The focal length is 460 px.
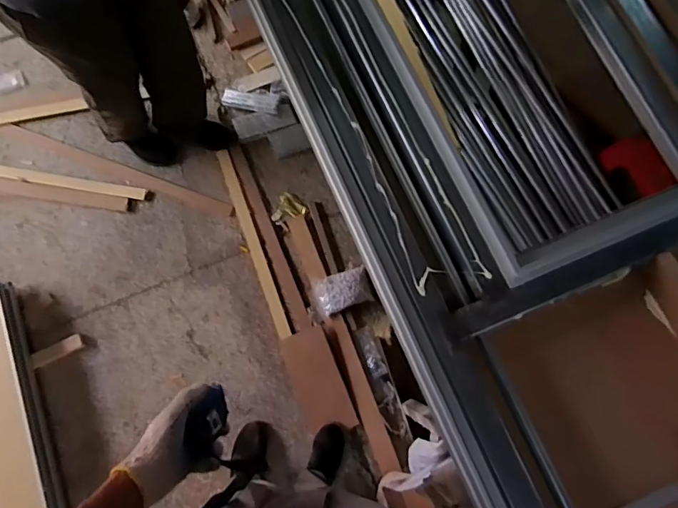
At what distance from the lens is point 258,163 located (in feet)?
5.599

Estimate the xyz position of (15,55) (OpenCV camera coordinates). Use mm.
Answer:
(-1306, -802, 1856)

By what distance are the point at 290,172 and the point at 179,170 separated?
41.1 cm

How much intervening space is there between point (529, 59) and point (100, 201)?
1596 mm

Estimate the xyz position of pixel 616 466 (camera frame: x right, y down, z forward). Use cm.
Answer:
(37.2, 28.6, 61.8)

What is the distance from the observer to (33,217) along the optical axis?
65.19 inches

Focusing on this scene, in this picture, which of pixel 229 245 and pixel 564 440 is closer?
pixel 564 440

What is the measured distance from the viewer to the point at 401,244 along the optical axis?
63.6cm

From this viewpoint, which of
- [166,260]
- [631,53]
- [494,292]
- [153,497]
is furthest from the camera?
[166,260]

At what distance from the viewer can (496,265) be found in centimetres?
62.9

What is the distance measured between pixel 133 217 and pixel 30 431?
2.428 ft

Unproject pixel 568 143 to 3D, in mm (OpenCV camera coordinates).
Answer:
(730, -351, 1464)

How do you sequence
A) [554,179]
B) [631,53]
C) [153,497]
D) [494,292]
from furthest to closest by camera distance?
[554,179]
[631,53]
[494,292]
[153,497]

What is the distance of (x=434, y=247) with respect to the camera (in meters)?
0.671

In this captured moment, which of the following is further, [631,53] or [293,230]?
[293,230]

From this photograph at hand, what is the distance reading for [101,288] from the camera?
5.235ft

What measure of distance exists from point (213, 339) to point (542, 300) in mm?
1186

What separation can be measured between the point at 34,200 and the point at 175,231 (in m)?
0.535

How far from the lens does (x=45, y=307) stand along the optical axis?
1.573 meters

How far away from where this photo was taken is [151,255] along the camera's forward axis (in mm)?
1626

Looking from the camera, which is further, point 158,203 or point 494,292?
point 158,203

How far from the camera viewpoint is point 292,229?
1.644 m

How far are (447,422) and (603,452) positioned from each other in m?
0.232
